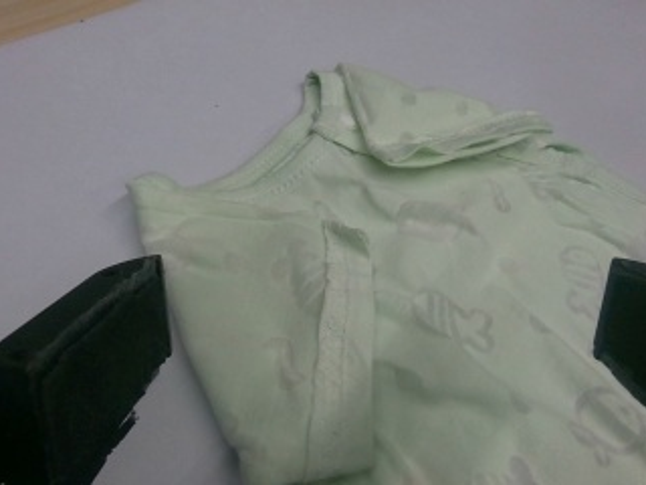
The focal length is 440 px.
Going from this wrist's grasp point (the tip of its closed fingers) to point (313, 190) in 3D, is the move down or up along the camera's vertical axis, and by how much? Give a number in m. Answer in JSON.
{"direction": "up", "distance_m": 0.029}

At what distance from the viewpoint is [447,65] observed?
0.869 ft

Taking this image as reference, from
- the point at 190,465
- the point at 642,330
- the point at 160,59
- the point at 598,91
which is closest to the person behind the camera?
the point at 642,330

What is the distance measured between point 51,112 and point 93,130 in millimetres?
23

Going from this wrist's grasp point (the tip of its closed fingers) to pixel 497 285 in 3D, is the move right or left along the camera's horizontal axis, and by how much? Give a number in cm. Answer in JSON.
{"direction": "right", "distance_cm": 5.5}

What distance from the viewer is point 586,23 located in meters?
0.327

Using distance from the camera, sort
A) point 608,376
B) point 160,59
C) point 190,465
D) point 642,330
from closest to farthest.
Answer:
1. point 642,330
2. point 190,465
3. point 608,376
4. point 160,59

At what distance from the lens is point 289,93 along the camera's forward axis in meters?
0.233

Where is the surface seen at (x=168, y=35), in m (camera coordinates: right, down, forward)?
(-0.087, -0.117, 0.250)

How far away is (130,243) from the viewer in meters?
0.169

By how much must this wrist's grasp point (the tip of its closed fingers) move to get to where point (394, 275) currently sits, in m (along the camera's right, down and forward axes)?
(0.012, 0.005, 0.050)

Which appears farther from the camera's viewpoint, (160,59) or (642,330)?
(160,59)

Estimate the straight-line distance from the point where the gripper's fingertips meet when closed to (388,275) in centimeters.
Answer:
5.1

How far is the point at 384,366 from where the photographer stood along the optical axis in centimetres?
14.2

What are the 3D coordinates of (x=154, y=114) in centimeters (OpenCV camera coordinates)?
(-8.0, -6.1, 21.2)

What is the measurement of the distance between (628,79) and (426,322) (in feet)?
0.844

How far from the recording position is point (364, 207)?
0.609ft

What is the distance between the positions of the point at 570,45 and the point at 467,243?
223mm

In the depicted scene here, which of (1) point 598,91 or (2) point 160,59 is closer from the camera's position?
(2) point 160,59

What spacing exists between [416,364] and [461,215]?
0.230ft

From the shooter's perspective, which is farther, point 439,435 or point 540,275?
point 540,275

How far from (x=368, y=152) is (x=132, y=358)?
15.4 cm

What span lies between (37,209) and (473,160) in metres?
0.187

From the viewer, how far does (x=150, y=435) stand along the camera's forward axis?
0.131m

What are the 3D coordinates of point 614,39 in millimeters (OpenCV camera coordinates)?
(219, -153, 317)

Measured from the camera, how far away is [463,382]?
14.2 centimetres

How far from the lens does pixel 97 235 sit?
16.9 cm
